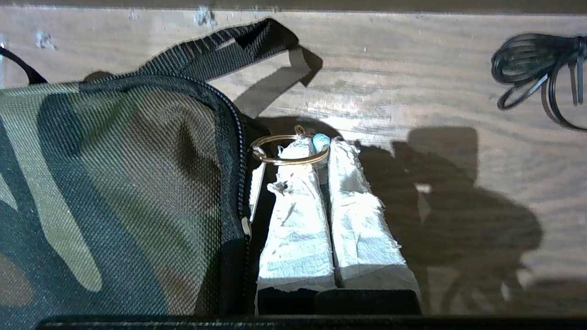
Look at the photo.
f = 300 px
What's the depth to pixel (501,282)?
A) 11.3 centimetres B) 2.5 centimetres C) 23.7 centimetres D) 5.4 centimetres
C
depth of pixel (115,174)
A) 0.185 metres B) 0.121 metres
B
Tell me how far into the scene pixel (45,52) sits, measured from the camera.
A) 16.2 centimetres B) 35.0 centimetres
B
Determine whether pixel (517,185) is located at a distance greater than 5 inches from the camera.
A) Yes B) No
A
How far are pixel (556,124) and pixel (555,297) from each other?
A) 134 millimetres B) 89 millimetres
A
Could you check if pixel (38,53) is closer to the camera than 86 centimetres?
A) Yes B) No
A
